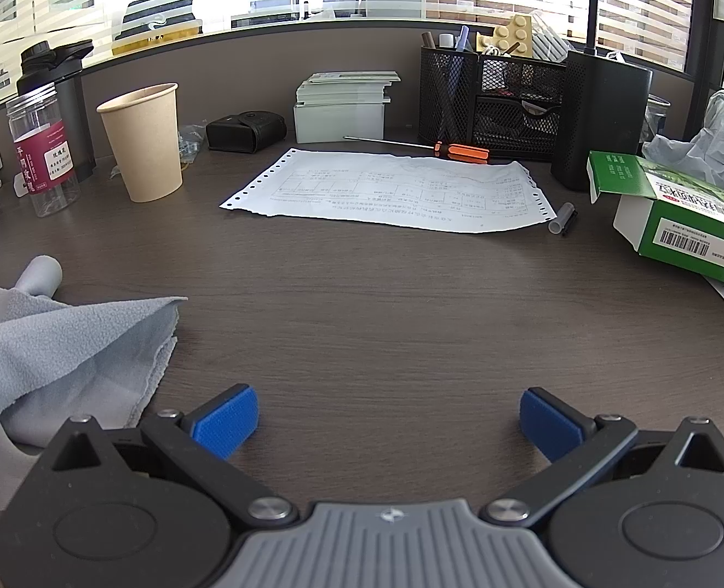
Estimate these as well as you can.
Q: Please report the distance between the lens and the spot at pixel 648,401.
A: 145 millimeters
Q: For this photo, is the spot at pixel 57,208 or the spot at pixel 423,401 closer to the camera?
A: the spot at pixel 423,401
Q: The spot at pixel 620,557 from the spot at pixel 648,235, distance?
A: 235 millimeters
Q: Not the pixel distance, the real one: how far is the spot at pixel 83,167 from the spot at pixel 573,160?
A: 524 millimeters
